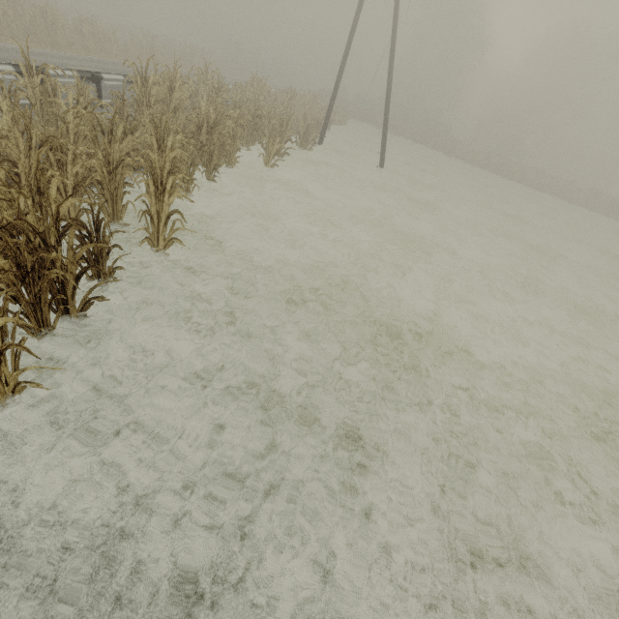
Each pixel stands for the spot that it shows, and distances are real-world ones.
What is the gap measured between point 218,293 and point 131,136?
3621mm

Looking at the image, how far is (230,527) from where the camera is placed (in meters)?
2.80

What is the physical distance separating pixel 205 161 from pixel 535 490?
10358mm

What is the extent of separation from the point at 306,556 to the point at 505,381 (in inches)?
190

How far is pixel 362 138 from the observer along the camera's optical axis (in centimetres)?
3056

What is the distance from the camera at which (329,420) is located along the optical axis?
4.00m

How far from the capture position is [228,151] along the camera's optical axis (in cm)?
973

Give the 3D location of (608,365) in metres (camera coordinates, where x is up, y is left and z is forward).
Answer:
(-1.35, -7.27, 7.52)

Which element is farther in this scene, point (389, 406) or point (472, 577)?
point (389, 406)

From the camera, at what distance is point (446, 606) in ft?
9.24

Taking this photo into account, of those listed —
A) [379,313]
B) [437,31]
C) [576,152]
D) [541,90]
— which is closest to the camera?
[379,313]

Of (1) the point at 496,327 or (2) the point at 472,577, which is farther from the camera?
(1) the point at 496,327

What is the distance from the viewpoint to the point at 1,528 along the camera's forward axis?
2.37 meters

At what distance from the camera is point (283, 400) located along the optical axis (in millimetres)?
4023

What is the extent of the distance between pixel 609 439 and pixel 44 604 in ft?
25.3

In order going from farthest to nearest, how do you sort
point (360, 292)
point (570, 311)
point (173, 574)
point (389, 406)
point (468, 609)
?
point (570, 311)
point (360, 292)
point (389, 406)
point (468, 609)
point (173, 574)

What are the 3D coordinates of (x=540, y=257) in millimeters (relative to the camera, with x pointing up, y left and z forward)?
(2241, -9992, 13406)

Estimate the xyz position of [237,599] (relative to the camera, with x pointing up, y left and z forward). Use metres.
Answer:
(-2.29, 0.57, 2.45)

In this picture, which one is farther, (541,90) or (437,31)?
(437,31)

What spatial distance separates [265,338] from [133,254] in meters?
2.87

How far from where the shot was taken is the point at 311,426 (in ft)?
12.6
